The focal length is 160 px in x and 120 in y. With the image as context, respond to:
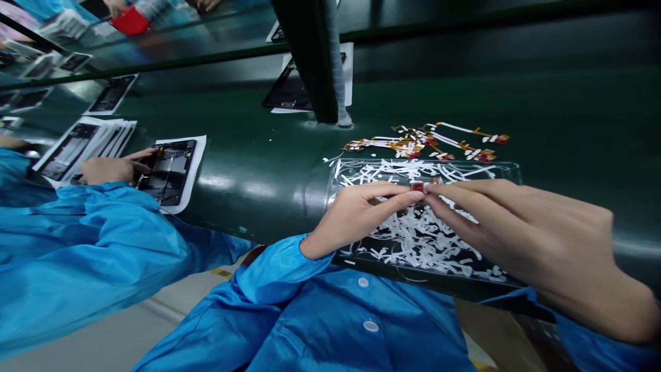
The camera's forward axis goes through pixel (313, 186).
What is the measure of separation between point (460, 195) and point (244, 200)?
350 millimetres

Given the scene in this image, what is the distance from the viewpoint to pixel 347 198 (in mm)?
176

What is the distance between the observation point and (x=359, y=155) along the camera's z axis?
31.5cm

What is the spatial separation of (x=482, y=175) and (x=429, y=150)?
9.3 cm

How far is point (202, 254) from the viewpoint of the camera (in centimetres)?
44.2

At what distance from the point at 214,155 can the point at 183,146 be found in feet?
0.40

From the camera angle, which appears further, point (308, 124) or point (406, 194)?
point (308, 124)

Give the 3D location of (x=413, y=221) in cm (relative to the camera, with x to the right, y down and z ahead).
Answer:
(15.7, 7.3, 25.2)

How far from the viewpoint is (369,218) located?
169 millimetres

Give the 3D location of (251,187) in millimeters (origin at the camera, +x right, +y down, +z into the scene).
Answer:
(-138, 2, 357)

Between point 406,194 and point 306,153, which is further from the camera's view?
point 306,153

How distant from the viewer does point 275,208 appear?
32.8 cm

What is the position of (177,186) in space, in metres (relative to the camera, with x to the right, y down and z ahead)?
(-0.358, -0.001, 0.422)

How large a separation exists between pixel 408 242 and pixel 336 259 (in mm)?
122

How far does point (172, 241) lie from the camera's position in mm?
284

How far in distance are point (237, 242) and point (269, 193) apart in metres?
0.36

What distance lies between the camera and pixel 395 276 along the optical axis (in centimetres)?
24.4

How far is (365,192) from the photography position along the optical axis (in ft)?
0.57

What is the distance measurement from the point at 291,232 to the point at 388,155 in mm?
268

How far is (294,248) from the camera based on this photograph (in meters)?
0.20
